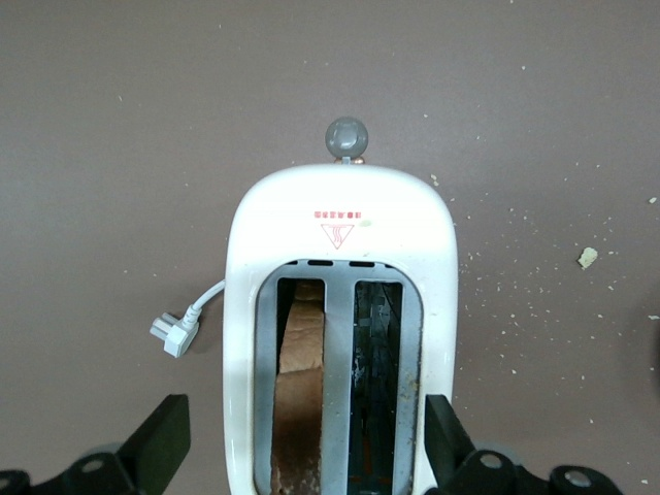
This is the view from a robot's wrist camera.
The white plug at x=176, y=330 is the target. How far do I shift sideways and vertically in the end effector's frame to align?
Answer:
12.8 cm to the left, 2.4 cm down
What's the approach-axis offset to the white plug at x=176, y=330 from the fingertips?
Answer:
Around 18.6 cm
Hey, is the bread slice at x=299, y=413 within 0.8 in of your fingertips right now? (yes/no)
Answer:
Yes
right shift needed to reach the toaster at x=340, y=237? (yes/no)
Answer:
Yes
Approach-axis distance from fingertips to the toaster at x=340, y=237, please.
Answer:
Around 4.8 cm
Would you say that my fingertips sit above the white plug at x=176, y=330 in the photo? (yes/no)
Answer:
No
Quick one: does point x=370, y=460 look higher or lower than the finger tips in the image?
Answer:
Lower
